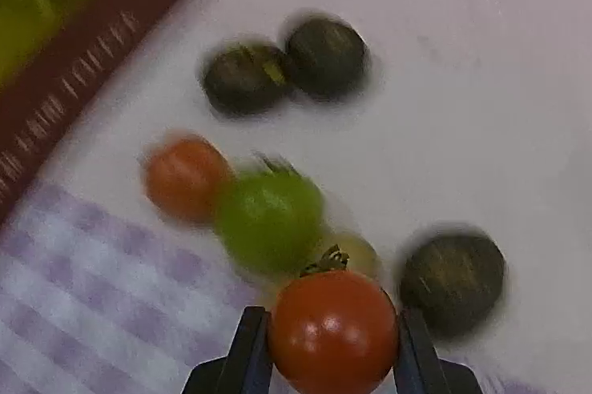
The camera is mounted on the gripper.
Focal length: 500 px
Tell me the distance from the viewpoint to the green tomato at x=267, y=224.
155 millimeters
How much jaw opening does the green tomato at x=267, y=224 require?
35 millimeters
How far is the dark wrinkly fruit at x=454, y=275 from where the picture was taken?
148 millimeters
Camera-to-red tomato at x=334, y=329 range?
105 millimeters
